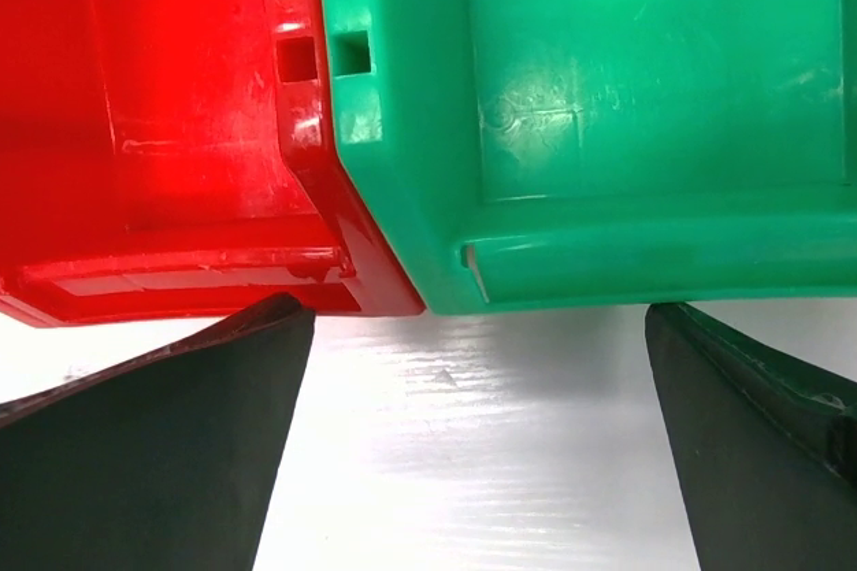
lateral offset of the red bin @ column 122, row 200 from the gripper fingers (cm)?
left 11.5cm
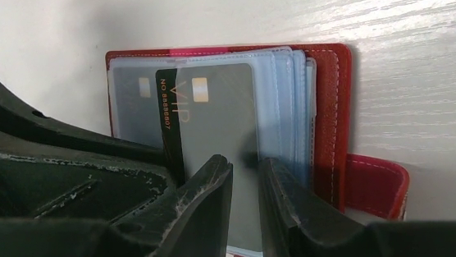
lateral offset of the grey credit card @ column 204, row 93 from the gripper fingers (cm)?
left 1.9cm
